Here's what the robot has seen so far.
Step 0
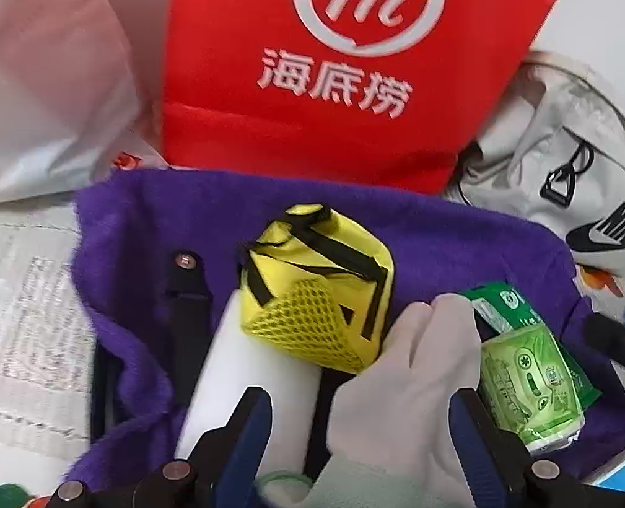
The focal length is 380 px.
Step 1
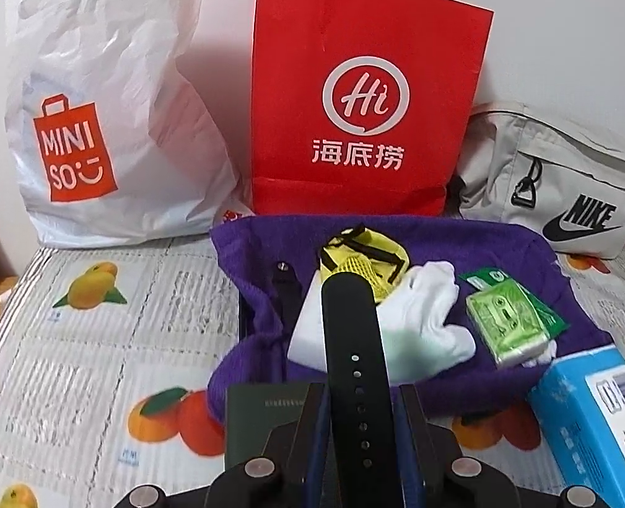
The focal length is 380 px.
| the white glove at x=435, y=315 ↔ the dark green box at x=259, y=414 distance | 14.0 cm |
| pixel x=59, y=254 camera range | 37.4 cm |
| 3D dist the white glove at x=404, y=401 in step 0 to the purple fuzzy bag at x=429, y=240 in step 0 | 17.0 cm |
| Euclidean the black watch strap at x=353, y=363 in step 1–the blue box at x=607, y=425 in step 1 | 21.8 cm |
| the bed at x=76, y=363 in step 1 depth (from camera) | 27.0 cm |
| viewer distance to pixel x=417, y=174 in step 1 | 40.2 cm |
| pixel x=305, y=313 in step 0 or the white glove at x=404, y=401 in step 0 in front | The white glove at x=404, y=401 in step 0 |
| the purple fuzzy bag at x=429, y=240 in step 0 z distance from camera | 27.4 cm |
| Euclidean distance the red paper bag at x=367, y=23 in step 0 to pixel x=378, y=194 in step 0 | 11.3 cm |
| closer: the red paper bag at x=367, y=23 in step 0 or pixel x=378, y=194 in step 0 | The red paper bag at x=367, y=23 in step 0 |
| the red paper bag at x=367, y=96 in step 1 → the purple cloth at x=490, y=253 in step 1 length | 22.8 cm |
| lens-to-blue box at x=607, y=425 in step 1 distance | 18.8 cm |
